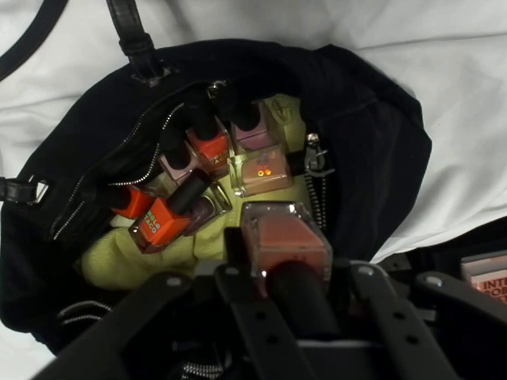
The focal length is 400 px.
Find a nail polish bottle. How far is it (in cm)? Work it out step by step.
Pixel: (292, 237)
Endpoints: (246, 250), (322, 233)
Span in pixels = √((322 - 246)² + (250 - 233)²) = 78 px
Physical span ≈ 2.8 cm
Distance = focal length · physical span / span in pixels = 400 · 2.8 / 78 = 14.4 cm
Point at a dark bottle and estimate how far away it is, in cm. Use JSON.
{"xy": [204, 211], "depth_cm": 31.1}
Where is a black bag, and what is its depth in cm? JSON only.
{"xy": [370, 136], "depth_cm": 20.7}
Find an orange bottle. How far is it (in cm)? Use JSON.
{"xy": [158, 224], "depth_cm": 29.7}
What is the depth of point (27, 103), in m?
0.350
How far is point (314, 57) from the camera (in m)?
0.222
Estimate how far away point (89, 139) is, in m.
0.268
